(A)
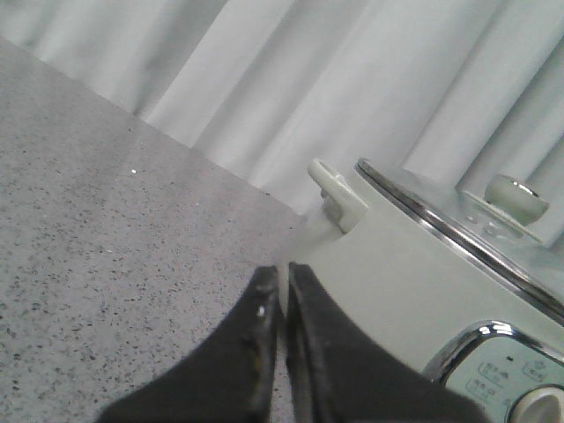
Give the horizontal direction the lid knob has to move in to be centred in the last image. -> Left.
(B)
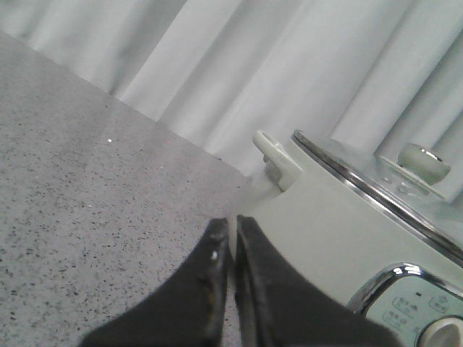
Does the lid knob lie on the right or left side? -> Right.
